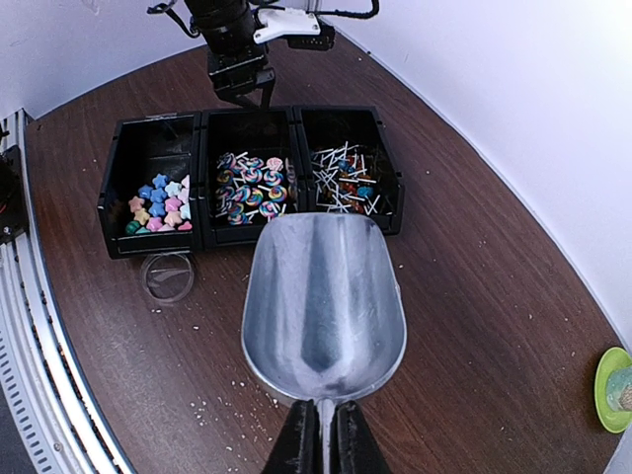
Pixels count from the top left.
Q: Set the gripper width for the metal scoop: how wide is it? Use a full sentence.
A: The estimated width of the metal scoop is 56 mm.
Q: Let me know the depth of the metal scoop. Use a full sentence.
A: Along the camera's viewing axis, the metal scoop is 121 mm out.
